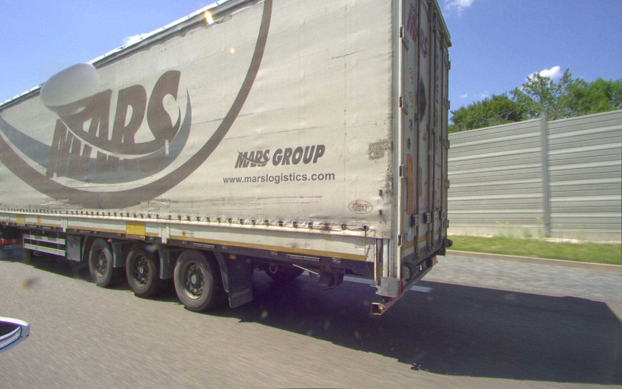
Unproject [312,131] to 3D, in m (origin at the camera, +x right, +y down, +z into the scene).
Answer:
(0.01, -0.69, 3.34)

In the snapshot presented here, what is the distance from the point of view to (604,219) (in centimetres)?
974

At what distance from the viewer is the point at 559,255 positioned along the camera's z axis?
25.4 ft

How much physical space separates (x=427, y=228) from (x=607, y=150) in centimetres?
1066

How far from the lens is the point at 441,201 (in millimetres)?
2902

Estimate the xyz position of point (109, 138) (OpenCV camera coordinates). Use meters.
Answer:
(-3.49, -1.02, 5.50)

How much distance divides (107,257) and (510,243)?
10839 mm

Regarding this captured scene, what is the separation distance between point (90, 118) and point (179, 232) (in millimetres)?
3227

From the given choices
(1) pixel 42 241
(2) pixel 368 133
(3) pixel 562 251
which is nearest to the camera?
(2) pixel 368 133

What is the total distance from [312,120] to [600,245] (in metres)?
10.5

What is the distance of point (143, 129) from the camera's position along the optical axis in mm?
4955

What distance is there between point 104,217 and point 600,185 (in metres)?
13.2

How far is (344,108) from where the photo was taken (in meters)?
3.14

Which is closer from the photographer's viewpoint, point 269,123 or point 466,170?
point 269,123

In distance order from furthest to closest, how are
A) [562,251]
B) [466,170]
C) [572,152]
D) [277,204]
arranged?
[572,152] → [562,251] → [466,170] → [277,204]

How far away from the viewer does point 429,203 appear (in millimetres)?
2757

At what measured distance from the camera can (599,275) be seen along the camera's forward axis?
6.42 meters

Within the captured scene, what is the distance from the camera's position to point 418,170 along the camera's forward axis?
2.78 meters

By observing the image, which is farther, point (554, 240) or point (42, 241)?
point (554, 240)

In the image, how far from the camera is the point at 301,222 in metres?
3.42

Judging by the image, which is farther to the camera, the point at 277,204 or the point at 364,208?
the point at 277,204

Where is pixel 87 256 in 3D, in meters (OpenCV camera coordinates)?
(-4.27, 1.03, 6.07)

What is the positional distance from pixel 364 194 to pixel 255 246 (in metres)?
1.46
